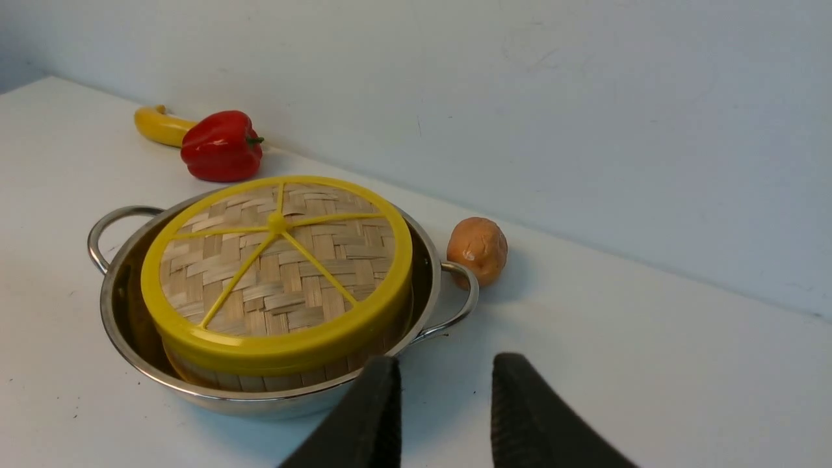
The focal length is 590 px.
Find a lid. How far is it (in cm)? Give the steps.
Position in the image: (275, 268)
Opposite edges: (141, 286), (410, 266)
Apparent size = √((410 − 141)² + (286 − 266)²) = 270 px
Actual size ≈ 21.4 cm
Distance = focal length × actual size ÷ apparent size = 590 × 21.4 ÷ 270 = 46.8 cm
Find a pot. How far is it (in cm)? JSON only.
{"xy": [125, 316], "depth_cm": 46.5}
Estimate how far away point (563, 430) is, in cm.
8.6
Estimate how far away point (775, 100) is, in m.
0.506
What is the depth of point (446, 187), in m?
0.715
